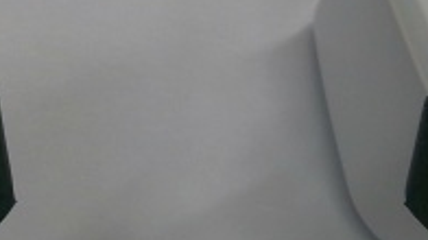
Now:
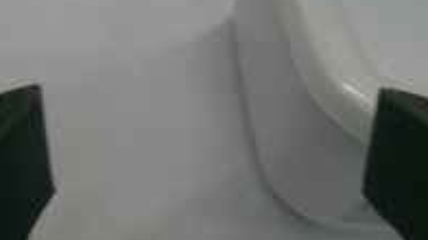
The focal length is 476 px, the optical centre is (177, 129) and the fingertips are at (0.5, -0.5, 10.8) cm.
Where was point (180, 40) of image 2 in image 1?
[253, 47]
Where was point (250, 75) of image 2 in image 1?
[336, 90]
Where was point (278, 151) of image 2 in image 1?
[368, 179]
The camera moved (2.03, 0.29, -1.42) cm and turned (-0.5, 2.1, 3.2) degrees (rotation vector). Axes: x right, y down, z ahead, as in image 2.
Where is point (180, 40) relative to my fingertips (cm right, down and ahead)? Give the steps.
Match in image 1: (253, 47)
Lens distortion: small
With the camera's turn undone = (253, 47) rotated by (0.5, -2.1, -3.2) degrees = (231, 40)
Disparity in x = 231 - 180 = 51 px
Pixels from centre = 231 - 177 = 54 px
Depth = (focal length * move right - pixels from centre * move ahead) / disparity = (476 * 2.03 - 54 * (-1.42)) / 51 = (966.28 - (-76.68)) / 51 = 1042.96 / 51 = 20.5 cm
Right of the camera = (x - centre x) * depth / focal length = (180 - 177) * 20.5 / 476 = 0.1 cm
Down from the camera = (y - centre y) * depth / focal length = (40 - 129) * 20.5 / 476 = -3.8 cm
Offset = (right, down, depth) - fingertips = (0.1, -3.8, 20.5) - (0.5, -0.5, 10.8) = (-0.4, -3.3, 9.7) cm
Would closing now pinch that exact spot? no
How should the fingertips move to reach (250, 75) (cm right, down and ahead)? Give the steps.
Match in image 1: (336, 90)
Lens distortion: small
With the camera's turn undone = (336, 90) rotated by (0.5, -2.1, -3.2) degrees = (314, 78)
Disparity in x = 314 - 250 = 64 px
Pixels from centre = 314 - 177 = 137 px
Depth = (focal length * move right - pixels from centre * move ahead) / disparity = (476 * 2.03 - 137 * (-1.42)) / 64 = (966.28 - (-194.54)) / 64 = 1160.82 / 64 = 18.1 cm
Right of the camera = (x - centre x) * depth / focal length = (250 - 177) * 18.1 / 476 = 2.8 cm
Down from the camera = (y - centre y) * depth / focal length = (75 - 129) * 18.1 / 476 = -2.1 cm
Offset = (right, down, depth) - fingertips = (2.8, -2.1, 18.1) - (0.5, -0.5, 10.8) = (2.3, -1.6, 7.3) cm
Would closing now pinch that exact spot? no
